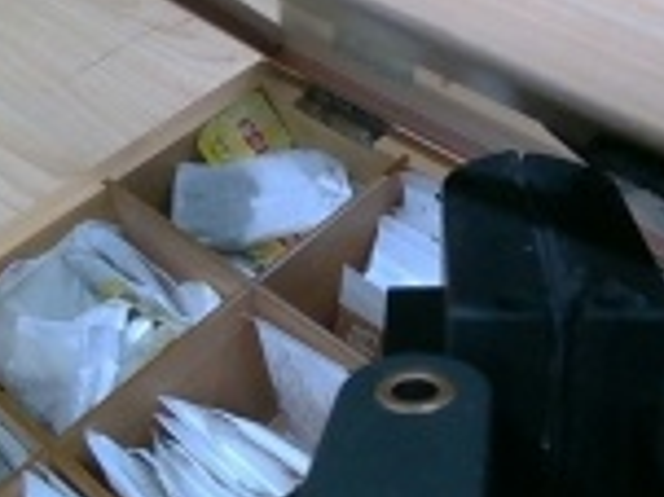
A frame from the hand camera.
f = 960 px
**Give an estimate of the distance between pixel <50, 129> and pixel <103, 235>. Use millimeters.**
165 millimeters

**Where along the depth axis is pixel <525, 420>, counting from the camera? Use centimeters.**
7.9 centimeters

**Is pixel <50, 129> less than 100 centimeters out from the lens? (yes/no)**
yes

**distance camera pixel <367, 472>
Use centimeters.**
6.4 centimeters

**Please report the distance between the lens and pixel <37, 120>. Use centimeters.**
46.5 centimeters

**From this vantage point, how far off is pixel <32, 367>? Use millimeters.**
295 millimeters

